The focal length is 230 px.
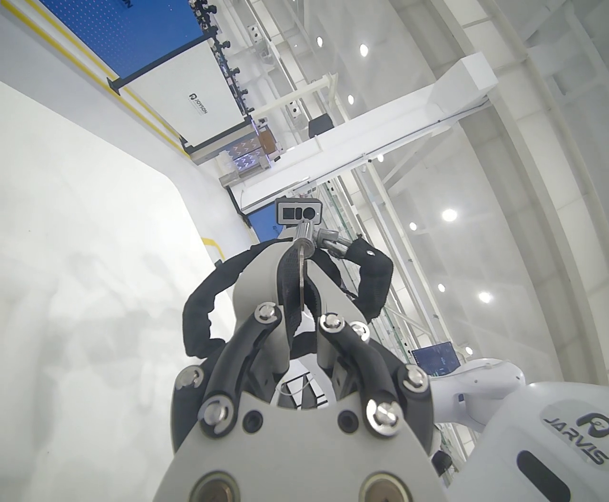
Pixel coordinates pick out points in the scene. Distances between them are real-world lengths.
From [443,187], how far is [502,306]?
7.836 feet

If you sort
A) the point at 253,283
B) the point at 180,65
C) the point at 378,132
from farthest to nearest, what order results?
1. the point at 378,132
2. the point at 180,65
3. the point at 253,283

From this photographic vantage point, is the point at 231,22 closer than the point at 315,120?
No

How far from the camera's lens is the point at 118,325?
0.965 feet

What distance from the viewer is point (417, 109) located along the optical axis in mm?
3570

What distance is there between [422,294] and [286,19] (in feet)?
23.722

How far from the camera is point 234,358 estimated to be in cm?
7.5

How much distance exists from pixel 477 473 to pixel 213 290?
1.253ft

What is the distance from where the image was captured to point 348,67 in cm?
450.5

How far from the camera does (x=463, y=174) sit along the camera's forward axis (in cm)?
374.9

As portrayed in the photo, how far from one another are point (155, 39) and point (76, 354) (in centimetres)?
282.2

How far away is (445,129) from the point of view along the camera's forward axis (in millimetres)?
3676

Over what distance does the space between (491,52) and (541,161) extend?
1.606m

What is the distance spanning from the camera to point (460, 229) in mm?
4123

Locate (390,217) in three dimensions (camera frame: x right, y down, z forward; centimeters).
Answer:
(201.6, -98.4, 507.1)

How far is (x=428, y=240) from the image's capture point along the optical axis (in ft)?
15.762

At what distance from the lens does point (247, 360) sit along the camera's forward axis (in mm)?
77

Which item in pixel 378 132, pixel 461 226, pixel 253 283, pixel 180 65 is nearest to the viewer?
pixel 253 283

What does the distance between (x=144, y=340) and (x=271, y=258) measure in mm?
327

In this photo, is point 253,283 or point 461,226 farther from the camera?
point 461,226

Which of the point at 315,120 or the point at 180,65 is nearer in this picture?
the point at 180,65

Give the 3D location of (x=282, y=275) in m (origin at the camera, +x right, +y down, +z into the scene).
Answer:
(-0.009, 0.007, 0.109)

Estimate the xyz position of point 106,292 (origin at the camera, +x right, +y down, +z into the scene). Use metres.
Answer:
(-0.267, 0.043, 0.299)
